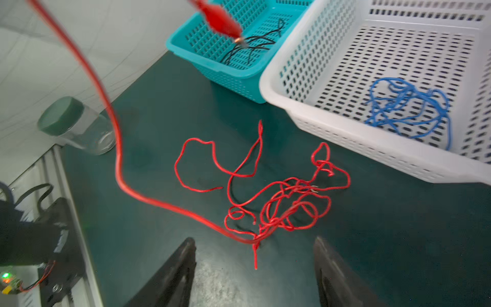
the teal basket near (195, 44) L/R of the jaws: left
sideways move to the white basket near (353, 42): 7.9 in right
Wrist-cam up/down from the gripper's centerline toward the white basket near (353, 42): up
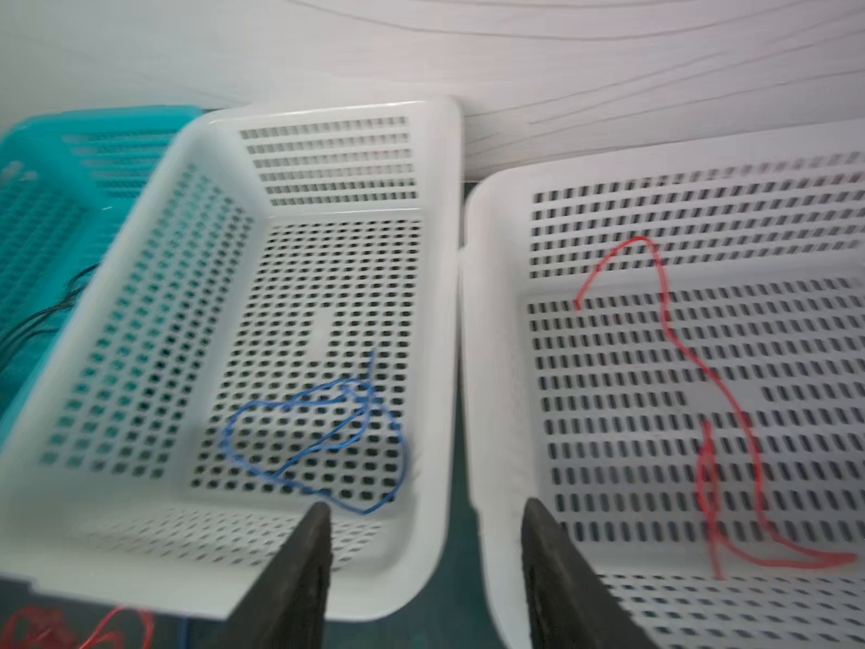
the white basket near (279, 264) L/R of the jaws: left
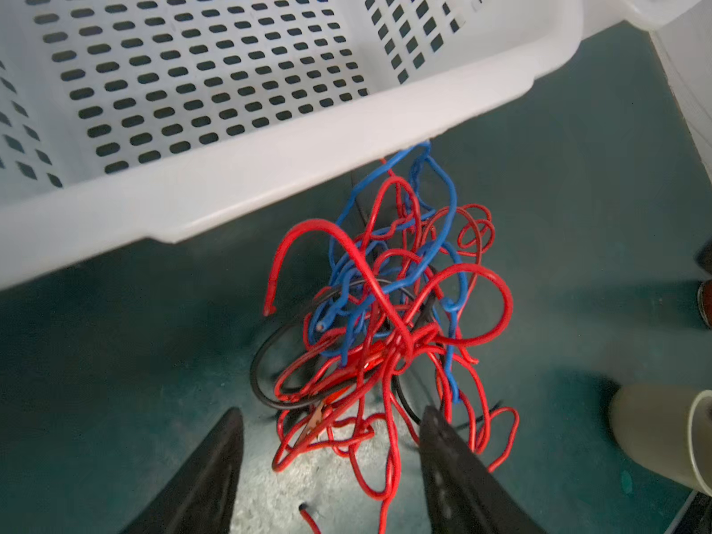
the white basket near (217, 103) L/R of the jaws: left
